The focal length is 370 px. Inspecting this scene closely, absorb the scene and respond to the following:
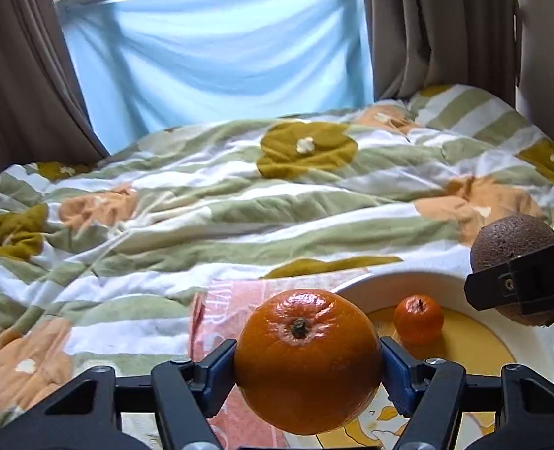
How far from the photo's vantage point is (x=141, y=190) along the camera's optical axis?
3.065 ft

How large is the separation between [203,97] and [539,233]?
142.4 centimetres

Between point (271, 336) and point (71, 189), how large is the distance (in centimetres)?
110.6

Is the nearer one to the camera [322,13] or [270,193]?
[270,193]

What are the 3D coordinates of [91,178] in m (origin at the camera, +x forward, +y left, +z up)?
(1.122, 0.624, 0.168)

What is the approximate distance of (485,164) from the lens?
2.530ft

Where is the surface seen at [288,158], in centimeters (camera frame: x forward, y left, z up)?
(92.9, -2.9, 17.1)

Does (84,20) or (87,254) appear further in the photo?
(84,20)

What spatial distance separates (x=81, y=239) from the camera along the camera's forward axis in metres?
0.82

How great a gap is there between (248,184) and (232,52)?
73.0 centimetres

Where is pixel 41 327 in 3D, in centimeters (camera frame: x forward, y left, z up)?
(63.6, 50.1, -19.8)

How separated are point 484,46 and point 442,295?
1328 millimetres

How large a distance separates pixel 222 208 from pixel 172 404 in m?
0.72

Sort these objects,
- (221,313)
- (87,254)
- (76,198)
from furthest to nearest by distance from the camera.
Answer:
(76,198) → (87,254) → (221,313)

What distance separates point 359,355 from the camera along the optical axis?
0.11 meters

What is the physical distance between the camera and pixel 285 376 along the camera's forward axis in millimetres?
112

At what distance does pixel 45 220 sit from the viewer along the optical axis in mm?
827

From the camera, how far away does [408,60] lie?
1.09 m

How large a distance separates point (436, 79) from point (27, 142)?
154.1 centimetres

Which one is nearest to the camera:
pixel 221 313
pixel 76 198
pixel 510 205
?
pixel 221 313

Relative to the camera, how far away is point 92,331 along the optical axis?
614 millimetres

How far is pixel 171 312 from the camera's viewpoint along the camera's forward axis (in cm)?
62.5

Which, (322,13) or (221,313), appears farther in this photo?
(322,13)
